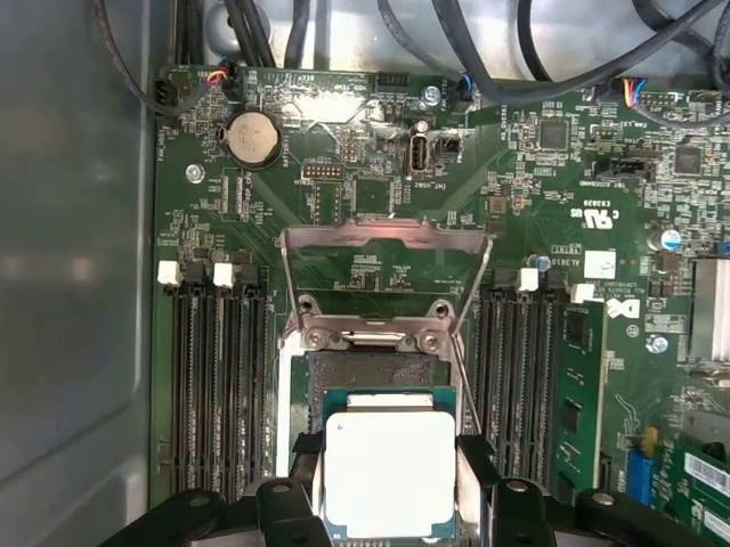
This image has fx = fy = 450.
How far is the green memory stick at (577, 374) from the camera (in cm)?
17.3
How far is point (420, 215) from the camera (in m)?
0.187
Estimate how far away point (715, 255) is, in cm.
18.7
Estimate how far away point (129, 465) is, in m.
0.177
